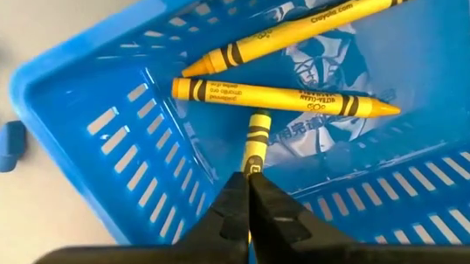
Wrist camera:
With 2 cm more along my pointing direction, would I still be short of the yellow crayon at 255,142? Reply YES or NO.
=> NO
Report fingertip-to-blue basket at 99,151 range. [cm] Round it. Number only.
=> 6
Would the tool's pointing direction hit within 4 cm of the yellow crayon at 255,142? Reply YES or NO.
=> YES
